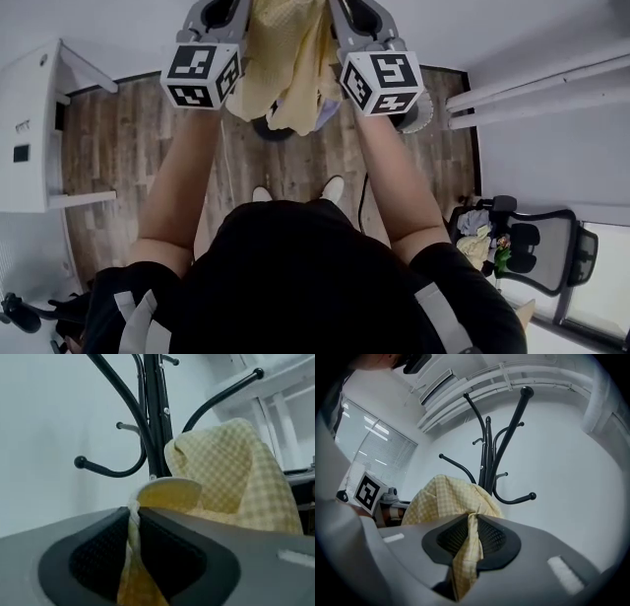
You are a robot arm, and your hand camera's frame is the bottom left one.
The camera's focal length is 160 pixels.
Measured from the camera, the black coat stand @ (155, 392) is 23cm away.
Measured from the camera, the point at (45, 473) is 42cm away.
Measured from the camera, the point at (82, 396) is 50cm away.
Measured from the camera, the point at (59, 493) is 46cm away.
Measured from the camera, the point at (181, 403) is 96cm away.
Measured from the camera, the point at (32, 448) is 39cm away.
